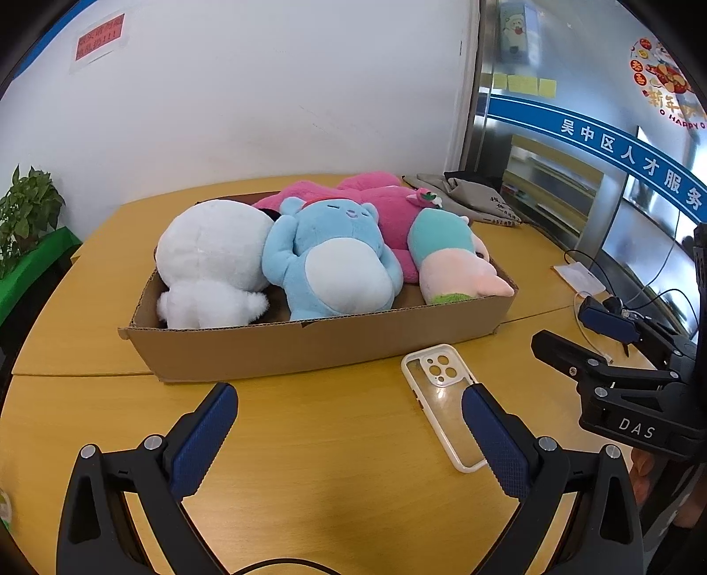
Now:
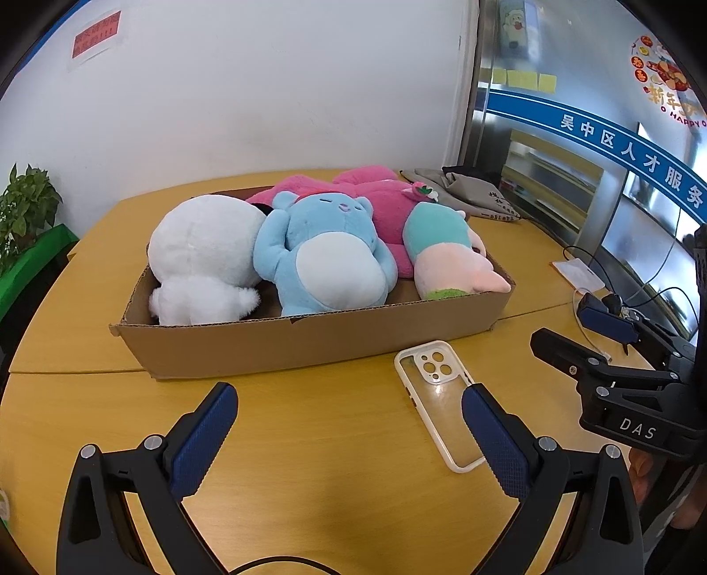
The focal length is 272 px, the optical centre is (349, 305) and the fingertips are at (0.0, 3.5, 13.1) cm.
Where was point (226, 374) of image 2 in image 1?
[235, 378]
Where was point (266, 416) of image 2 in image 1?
[273, 419]
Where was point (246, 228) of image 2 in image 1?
[255, 233]
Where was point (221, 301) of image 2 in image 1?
[230, 305]
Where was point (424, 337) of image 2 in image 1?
[430, 341]
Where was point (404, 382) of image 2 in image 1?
[411, 384]
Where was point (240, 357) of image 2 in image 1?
[249, 360]
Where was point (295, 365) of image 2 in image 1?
[304, 368]
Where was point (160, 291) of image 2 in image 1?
[168, 295]
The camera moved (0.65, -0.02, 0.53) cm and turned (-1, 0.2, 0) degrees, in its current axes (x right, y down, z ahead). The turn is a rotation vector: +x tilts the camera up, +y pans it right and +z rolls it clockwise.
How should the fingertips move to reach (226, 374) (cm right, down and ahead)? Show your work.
In image 1: (235, 378)
Lens distortion: too large to triangulate
Depth by eye ≈ 25.9 cm
Right of the camera ≈ -12.9 cm
Down from the camera ≈ 7.3 cm
From the fingertips = (right, down, depth) - fingertips = (-12.9, 7.3, 25.9) - (0.0, 3.5, 13.1) = (-12.9, 3.8, 12.8) cm
Between the fingers? no
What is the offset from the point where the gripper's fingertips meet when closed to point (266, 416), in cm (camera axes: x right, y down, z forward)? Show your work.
In image 1: (273, 419)
Lens distortion: small
Corrected for the turn = (273, 419) rotated by (1, -0.2, 0) degrees = (273, 414)
Disparity in x = 273 - 266 = 7 px, too small to triangulate
Depth by eye ≈ 23.9 cm
Right of the camera ≈ -8.1 cm
Down from the camera ≈ 10.8 cm
From the fingertips = (right, down, depth) - fingertips = (-8.1, 10.8, 23.9) - (0.0, 3.5, 13.1) = (-8.1, 7.3, 10.8) cm
Between the fingers? no
